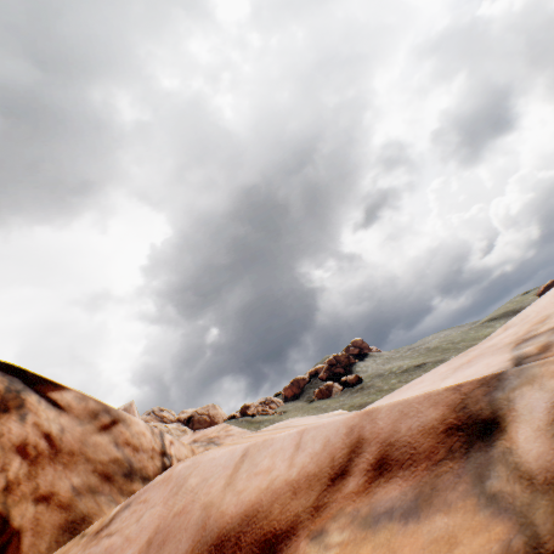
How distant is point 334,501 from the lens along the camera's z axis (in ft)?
9.52

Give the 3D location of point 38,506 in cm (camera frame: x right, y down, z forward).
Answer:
(-344, 325, 567)

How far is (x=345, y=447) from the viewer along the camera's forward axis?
3.35m

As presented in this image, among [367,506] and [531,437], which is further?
[367,506]

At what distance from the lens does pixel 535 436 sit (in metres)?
2.34

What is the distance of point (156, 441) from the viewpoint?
28.9ft

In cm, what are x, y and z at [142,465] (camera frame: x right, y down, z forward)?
(-269, 371, 791)

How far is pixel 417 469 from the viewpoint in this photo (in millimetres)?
2672

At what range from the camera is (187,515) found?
407 centimetres

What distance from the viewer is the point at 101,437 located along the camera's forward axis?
7508mm

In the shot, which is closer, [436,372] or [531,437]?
[531,437]

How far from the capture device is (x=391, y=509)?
253cm

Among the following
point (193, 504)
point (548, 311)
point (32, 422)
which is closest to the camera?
point (193, 504)

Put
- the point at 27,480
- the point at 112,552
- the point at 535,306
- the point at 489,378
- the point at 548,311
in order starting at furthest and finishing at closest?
1. the point at 27,480
2. the point at 535,306
3. the point at 548,311
4. the point at 112,552
5. the point at 489,378

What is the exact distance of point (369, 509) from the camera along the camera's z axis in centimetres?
264

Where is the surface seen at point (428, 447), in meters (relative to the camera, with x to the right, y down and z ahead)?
(1.01, 1.14, 2.78)

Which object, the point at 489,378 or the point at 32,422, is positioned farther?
the point at 32,422

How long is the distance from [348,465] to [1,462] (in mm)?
5406

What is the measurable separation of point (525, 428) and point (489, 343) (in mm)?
3155

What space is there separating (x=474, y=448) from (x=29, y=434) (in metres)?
6.65

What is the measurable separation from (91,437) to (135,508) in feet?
9.24

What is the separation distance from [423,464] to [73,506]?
577cm

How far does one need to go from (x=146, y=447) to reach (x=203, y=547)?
5531mm
